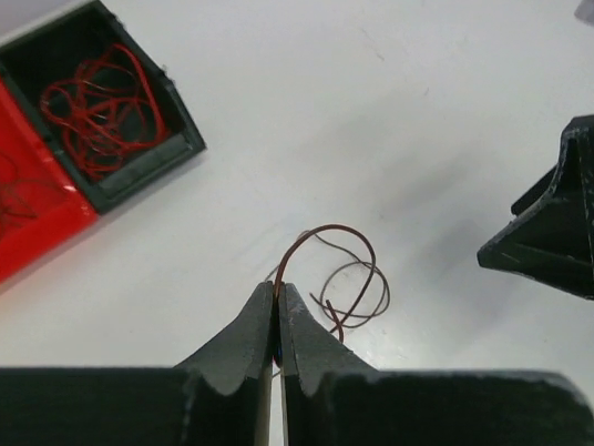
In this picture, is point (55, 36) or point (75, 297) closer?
point (75, 297)

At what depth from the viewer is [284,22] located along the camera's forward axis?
0.529m

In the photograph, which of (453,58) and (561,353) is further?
(453,58)

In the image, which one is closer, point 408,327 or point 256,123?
point 408,327

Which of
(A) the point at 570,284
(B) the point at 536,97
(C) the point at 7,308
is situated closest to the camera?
(A) the point at 570,284

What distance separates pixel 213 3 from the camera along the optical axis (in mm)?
538

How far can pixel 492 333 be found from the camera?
38.4 cm

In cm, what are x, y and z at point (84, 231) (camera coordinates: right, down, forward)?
(-20.4, 0.8, 40.9)

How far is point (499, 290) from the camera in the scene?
401 mm

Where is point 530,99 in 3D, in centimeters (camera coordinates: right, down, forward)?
(25.7, -13.6, 49.2)

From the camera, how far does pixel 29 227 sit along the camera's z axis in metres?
0.362

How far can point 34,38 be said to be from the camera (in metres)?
0.407

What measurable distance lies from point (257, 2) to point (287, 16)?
0.140 ft

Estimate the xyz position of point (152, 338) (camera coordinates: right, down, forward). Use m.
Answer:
(-0.126, 0.101, 0.370)

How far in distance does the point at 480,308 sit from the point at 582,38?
371mm

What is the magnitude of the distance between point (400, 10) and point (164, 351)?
475 mm

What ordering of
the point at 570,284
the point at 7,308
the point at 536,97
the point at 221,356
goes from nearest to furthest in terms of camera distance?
the point at 221,356, the point at 570,284, the point at 7,308, the point at 536,97

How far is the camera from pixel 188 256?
1.319 feet

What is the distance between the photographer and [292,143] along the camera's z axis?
457mm

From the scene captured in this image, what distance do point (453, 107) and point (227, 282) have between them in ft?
1.013

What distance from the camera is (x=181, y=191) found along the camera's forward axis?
430mm

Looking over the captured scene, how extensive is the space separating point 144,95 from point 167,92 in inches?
3.04

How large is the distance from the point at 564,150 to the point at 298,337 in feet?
0.634
